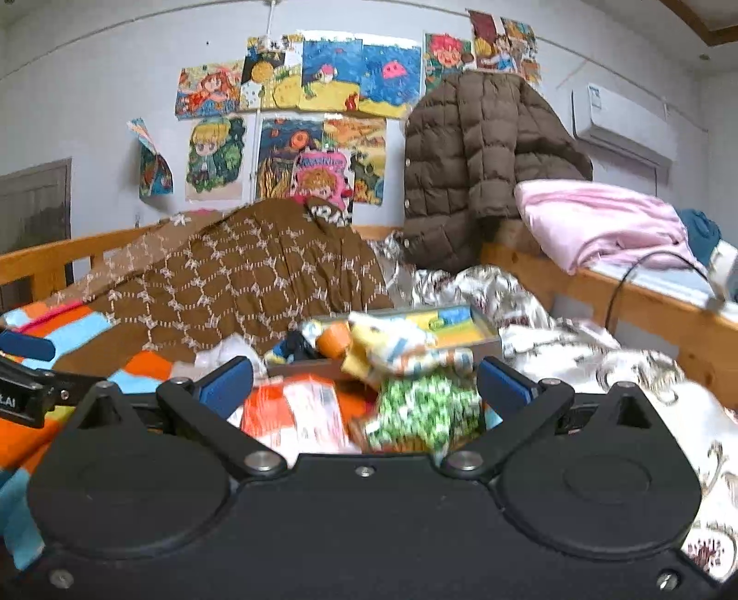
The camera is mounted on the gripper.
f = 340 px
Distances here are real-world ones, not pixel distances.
Operator: Can you estimate how far point x=214, y=111 is from point x=620, y=354? Tell me briefly.
Robot: The distance from point x=620, y=354 to point x=214, y=111 is 1600 mm.
Operator: Which is closer to the camera if you compare point x=328, y=424 and point x=101, y=401? Use a full sentence.
Robot: Looking at point x=328, y=424 and point x=101, y=401, what sits nearer the lens is point x=101, y=401.
Operator: Give me the depth of point x=301, y=176. Use a full sentence.
Robot: From the look of it, point x=301, y=176 is 1332 mm from the camera.
Operator: Which one is more distant from the lens: point x=279, y=141 or point x=620, y=354? Use a full sentence.
Robot: Comparing point x=279, y=141 with point x=620, y=354, the object at greater depth is point x=279, y=141.
